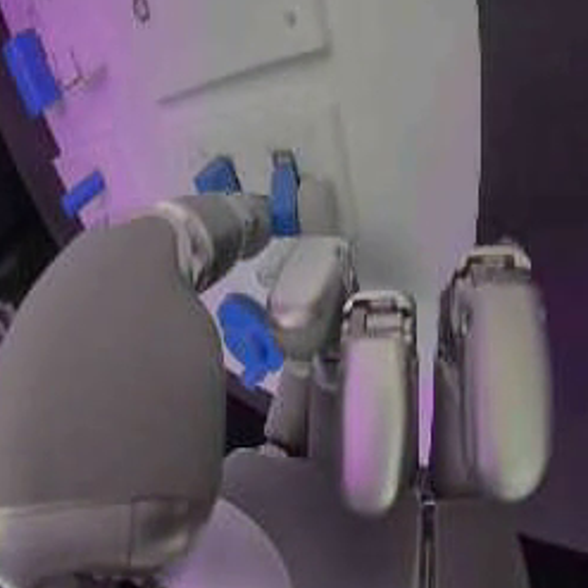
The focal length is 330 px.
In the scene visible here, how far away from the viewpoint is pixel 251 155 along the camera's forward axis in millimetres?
140

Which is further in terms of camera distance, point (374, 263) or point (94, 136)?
point (94, 136)

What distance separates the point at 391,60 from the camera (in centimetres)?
9.6

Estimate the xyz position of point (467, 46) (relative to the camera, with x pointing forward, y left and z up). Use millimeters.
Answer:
(82, -56, 60)

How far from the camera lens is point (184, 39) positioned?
0.12 m

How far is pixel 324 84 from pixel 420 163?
0.140 ft

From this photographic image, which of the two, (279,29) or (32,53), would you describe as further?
(32,53)

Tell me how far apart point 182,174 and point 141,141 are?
0.04 meters

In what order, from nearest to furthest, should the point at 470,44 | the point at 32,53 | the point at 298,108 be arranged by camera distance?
the point at 470,44 → the point at 298,108 → the point at 32,53

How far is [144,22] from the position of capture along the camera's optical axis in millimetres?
125

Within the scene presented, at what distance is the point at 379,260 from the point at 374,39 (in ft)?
0.26

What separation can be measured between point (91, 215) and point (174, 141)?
0.605ft

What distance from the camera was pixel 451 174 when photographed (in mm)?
109

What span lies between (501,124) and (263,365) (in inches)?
7.54

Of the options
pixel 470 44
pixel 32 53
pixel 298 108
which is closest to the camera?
pixel 470 44

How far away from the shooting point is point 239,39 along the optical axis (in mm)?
109

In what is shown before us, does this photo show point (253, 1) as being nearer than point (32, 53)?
Yes

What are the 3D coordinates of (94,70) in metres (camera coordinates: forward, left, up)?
(0.159, 0.125, 0.114)

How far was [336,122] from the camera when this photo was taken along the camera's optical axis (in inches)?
4.59

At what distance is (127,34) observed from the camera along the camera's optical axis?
0.442ft

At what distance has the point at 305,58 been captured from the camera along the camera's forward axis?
4.31 inches

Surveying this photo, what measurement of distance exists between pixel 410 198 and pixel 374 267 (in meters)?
0.04

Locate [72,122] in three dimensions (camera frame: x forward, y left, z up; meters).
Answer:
(0.228, 0.197, 0.123)
